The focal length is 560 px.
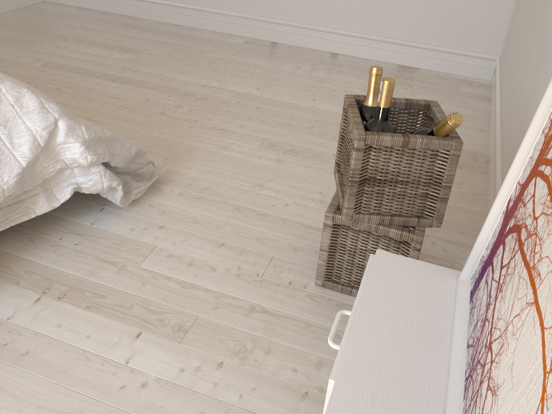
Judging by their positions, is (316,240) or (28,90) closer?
(28,90)

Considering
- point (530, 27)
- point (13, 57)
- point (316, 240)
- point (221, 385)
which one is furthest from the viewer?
point (13, 57)

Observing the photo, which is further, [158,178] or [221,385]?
[158,178]

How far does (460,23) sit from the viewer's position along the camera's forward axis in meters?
3.32

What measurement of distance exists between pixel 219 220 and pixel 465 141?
1.35 meters

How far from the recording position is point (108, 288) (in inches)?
65.2

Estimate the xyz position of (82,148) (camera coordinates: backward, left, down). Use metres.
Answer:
(-1.74, 0.60, -0.18)

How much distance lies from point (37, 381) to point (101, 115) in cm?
151

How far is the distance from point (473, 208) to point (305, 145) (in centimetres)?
76

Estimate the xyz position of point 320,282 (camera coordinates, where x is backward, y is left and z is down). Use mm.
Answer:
(-1725, -132, 224)

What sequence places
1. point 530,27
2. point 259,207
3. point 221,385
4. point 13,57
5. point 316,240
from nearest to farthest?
point 221,385, point 316,240, point 259,207, point 530,27, point 13,57

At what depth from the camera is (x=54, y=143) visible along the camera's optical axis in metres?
1.72

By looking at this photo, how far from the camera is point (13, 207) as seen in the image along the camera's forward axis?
173cm

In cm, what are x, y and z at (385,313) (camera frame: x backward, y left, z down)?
(-102, -19, 19)

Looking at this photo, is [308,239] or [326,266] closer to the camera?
[326,266]

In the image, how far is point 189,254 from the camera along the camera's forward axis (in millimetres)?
1814

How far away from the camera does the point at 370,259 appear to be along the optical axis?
1158mm

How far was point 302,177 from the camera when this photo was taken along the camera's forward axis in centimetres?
227

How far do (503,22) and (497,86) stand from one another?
59 centimetres

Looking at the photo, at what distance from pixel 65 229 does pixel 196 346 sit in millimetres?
670

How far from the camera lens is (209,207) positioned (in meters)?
2.04

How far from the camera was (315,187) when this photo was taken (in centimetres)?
221

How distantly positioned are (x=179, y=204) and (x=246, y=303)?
0.55 metres
